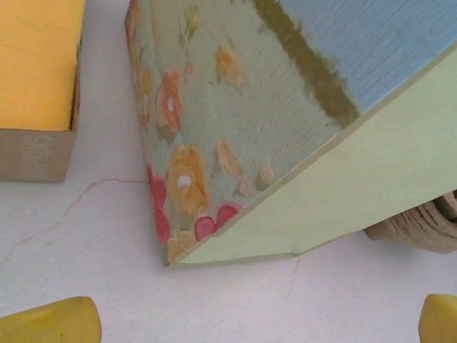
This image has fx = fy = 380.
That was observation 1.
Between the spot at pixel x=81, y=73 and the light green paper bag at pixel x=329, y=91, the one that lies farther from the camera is the spot at pixel x=81, y=73.
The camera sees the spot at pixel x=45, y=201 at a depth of 0.22 m.
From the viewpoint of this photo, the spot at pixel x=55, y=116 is 0.21 m away.
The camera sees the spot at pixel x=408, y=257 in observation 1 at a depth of 0.35 m.
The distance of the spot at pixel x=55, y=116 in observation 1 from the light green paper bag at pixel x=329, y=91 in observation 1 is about 0.15 m.
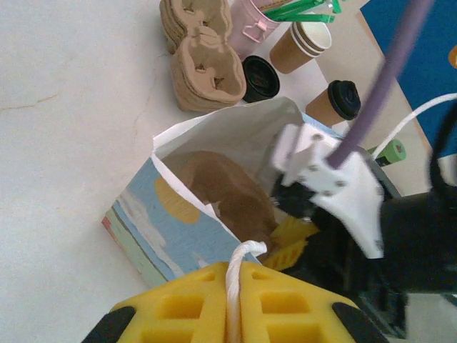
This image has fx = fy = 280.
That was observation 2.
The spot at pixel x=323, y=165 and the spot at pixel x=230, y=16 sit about 0.42 m from each other.
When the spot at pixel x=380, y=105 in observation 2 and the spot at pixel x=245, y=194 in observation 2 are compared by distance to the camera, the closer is the spot at pixel x=380, y=105 in observation 2.
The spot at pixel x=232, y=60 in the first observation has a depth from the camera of 0.17 m.
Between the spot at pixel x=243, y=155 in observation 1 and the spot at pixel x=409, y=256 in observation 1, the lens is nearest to the spot at pixel x=243, y=155 in observation 1.
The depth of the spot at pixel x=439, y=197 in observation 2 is 0.15 m.
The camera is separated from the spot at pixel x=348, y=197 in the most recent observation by 0.15 m.
